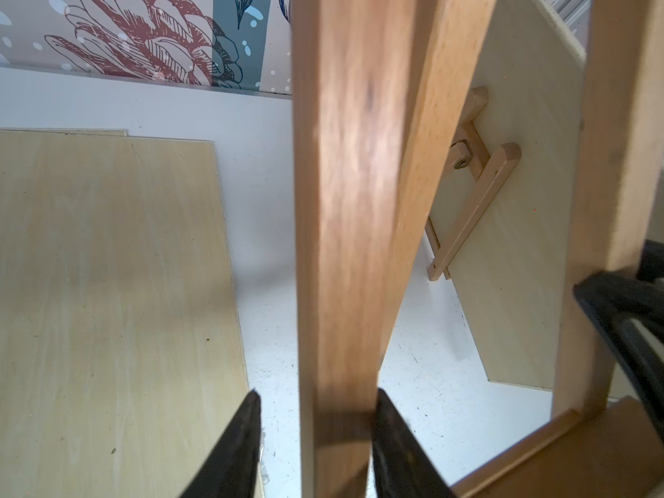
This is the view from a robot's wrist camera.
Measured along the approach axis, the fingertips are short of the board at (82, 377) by 0.124 m.
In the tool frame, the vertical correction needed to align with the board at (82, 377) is 0.142 m down.
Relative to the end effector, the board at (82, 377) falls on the left.
